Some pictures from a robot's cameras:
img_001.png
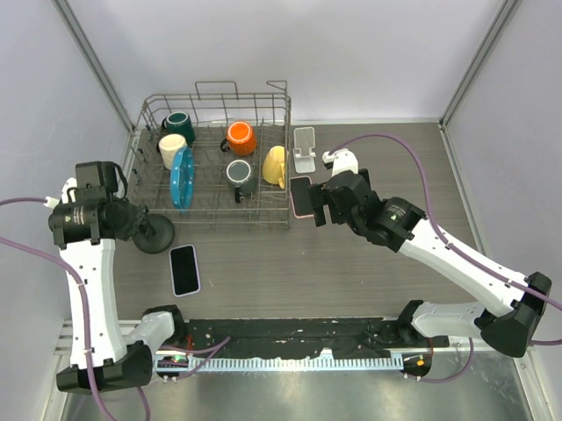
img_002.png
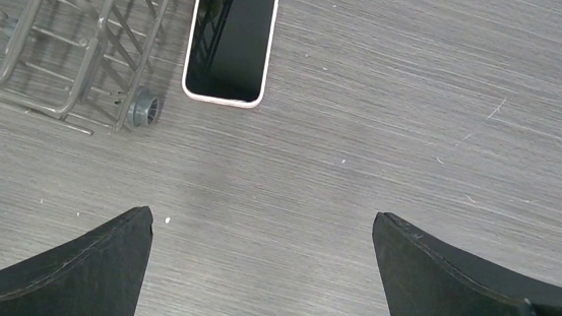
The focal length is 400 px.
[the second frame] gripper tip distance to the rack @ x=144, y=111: 21.7 centimetres
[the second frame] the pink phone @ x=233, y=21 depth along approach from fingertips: 26.3 centimetres
